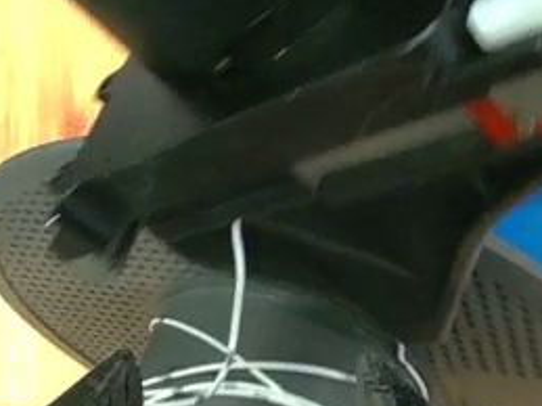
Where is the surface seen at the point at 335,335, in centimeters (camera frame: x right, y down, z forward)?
(1.5, 3.0, 20.4)

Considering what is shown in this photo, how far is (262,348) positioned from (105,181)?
0.078m

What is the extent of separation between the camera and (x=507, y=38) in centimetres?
9.4

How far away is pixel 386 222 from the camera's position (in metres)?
0.163

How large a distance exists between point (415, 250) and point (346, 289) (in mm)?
25

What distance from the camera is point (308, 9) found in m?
0.113

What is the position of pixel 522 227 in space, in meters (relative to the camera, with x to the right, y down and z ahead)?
(0.117, 0.011, 0.415)

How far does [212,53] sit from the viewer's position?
12.0 cm

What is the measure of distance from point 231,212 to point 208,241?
0.069 feet

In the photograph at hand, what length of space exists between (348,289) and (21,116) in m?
0.290

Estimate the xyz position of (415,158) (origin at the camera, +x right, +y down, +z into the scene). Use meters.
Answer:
(0.018, -0.006, 0.114)

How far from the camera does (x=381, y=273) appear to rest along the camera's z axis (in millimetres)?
179

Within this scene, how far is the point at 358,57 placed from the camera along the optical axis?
10.6 cm

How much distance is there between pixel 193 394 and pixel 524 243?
25.4cm

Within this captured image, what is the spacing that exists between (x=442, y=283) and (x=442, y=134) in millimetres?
71

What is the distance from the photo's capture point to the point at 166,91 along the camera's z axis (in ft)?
0.438

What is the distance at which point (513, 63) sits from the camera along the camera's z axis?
9.4cm

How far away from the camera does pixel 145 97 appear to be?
0.137 m
